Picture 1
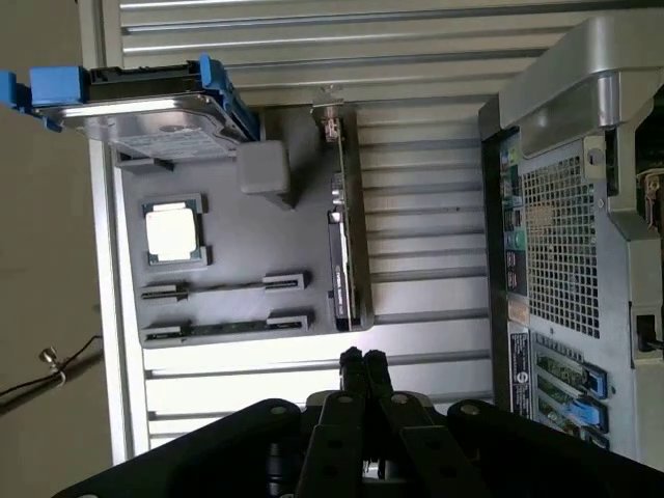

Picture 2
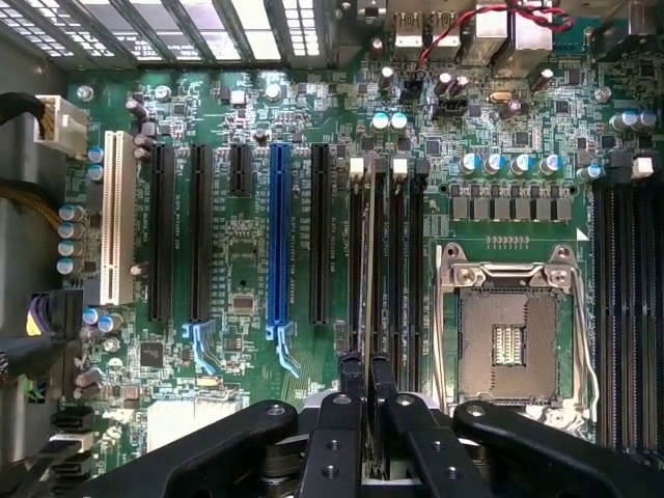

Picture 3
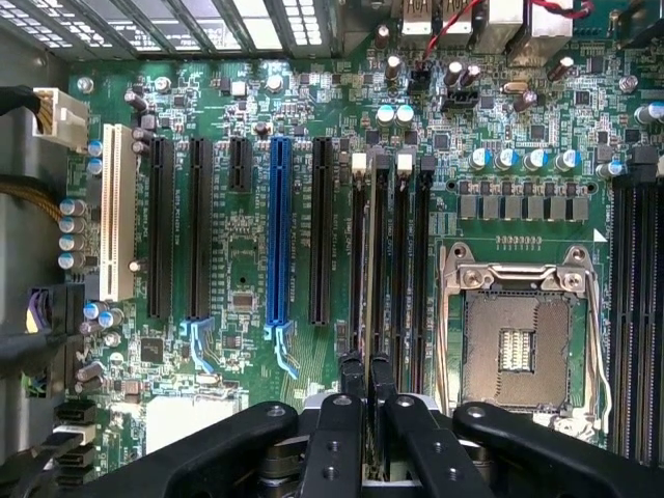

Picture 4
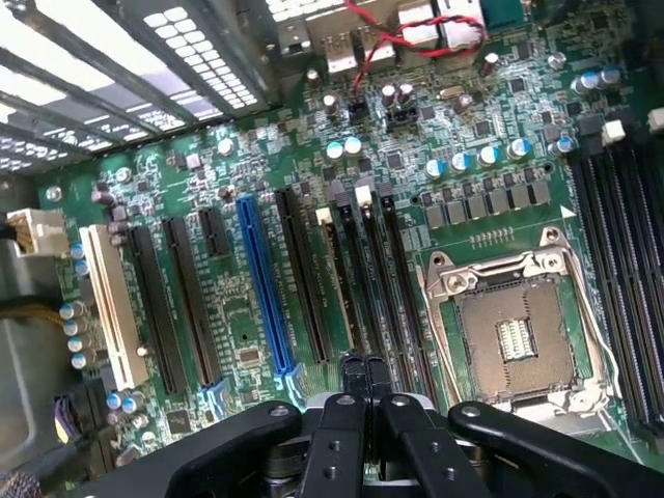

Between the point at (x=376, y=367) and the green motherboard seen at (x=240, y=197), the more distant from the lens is the green motherboard seen at (x=240, y=197).
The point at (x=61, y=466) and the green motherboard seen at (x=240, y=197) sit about 13.7 cm from each other.
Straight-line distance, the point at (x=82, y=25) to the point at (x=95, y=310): 15.2 cm.
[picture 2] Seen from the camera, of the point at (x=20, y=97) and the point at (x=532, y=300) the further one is the point at (x=532, y=300).
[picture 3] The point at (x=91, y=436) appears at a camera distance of 21.0 cm.
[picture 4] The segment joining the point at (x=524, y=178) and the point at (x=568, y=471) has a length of 15.2 cm.
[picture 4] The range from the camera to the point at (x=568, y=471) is 8.0 cm.
